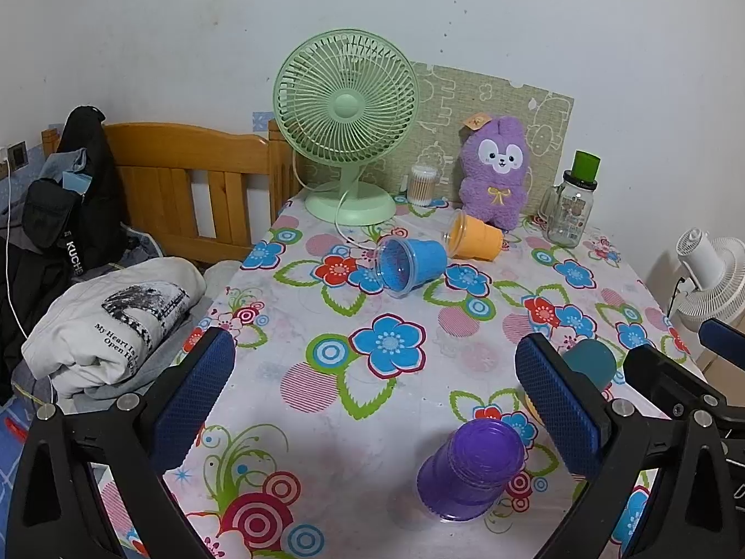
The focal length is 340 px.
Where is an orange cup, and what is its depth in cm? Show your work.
Position in the image: (469, 237)
Edge pixels: (463, 257), (482, 222)
Apparent span = sqrt((482 - 463)**2 + (257 - 222)**2) = 40 px
Actual span ~ 6.3 cm
Depth = focal length * actual span / apparent span = 340 * 6.3 / 40 = 53.5 cm
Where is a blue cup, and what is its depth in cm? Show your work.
Position in the image: (425, 262)
Edge pixels: (375, 263), (442, 272)
Apparent span = sqrt((442 - 375)**2 + (272 - 263)**2) = 68 px
Actual span ~ 9.2 cm
Depth = focal length * actual span / apparent span = 340 * 9.2 / 68 = 46.0 cm
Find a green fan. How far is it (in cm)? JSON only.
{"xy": [346, 95], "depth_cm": 45.2}
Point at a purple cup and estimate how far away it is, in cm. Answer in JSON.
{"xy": [466, 476], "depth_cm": 16.5}
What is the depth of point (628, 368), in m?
0.106
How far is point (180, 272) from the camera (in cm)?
61.5
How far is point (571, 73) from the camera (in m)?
0.576
